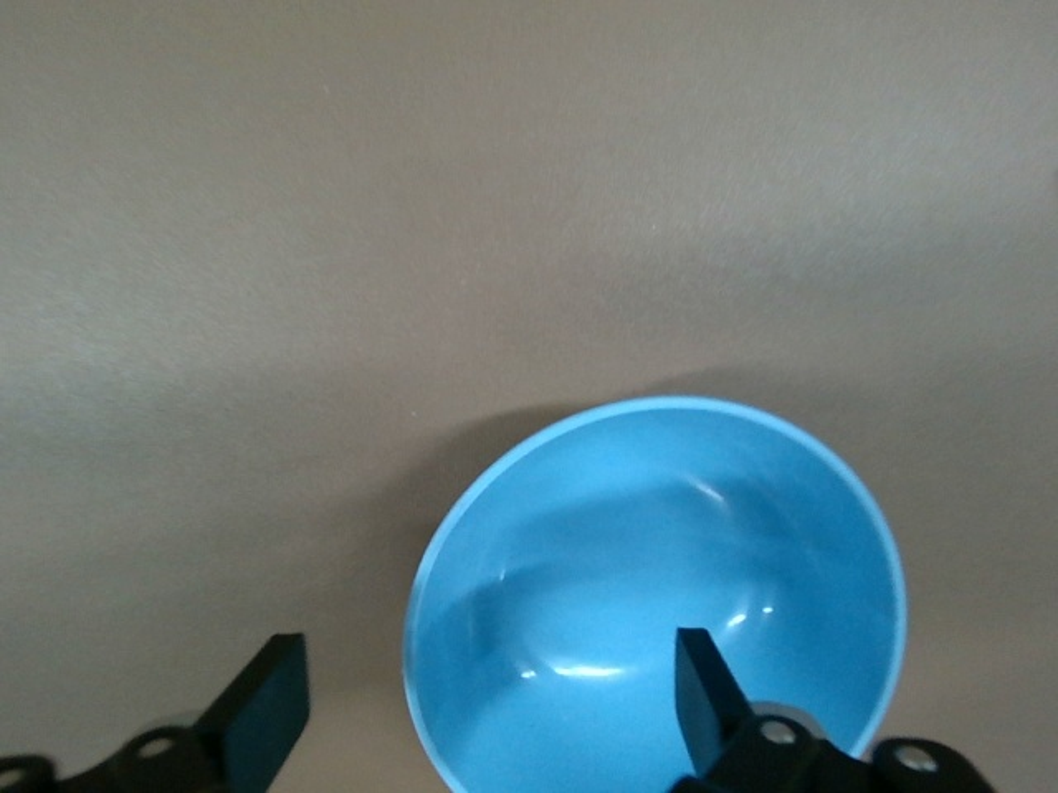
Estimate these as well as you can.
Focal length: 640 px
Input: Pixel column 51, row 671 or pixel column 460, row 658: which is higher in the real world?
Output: Pixel column 460, row 658
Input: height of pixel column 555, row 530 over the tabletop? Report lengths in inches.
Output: Roughly 0.6 inches
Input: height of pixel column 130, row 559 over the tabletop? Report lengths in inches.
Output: Roughly 0.0 inches
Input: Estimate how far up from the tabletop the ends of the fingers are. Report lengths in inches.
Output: Roughly 2.3 inches
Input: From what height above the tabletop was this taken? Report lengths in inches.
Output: Roughly 8.3 inches
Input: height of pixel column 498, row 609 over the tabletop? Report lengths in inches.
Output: Roughly 0.7 inches
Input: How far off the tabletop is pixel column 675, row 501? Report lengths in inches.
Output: Roughly 0.6 inches
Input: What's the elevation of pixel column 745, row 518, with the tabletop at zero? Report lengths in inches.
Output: Roughly 0.8 inches
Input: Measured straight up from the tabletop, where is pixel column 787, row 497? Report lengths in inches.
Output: Roughly 1.3 inches
